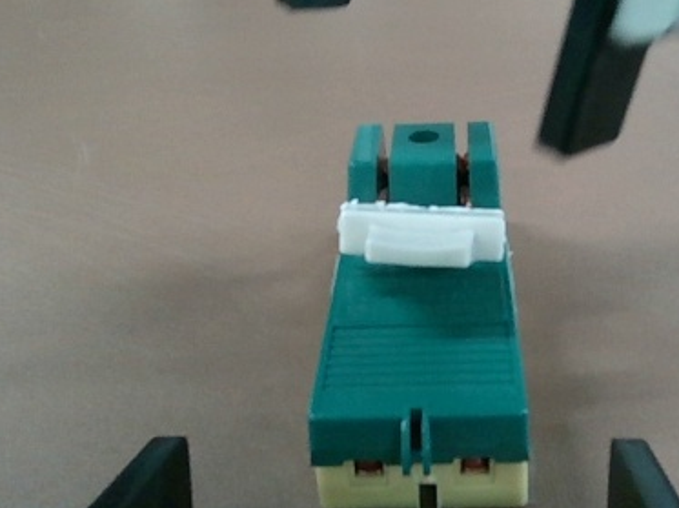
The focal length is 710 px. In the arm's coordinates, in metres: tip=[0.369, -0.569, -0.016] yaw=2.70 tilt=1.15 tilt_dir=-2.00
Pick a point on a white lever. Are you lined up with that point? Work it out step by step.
White lever: at (421, 235)
Where the gripper would land if lowered vertically: (398, 478)
Error right in the picture ≈ 0.008 m
Error up in the picture ≈ 0.019 m
Picture right, in the arm's axes = (cos(yaw), sin(yaw)) = (cos(2.70), sin(2.70)) = (-0.904, 0.427)
Picture up, in the arm's axes = (-sin(yaw), cos(yaw)) = (-0.427, -0.904)
Move = error right · picture right + error up · picture up = 0.008 · (-0.904, 0.427) + 0.019 · (-0.427, -0.904) = (-0.015, -0.014) m
Goal = tip + move = (0.369, -0.569) + (-0.015, -0.014) = (0.354, -0.583) m
Distance to move = √((-0.015)² + (-0.014)²) = 0.021 m
Lined up (within 0.02 m)? 0.021 ≥ 0.02, so no
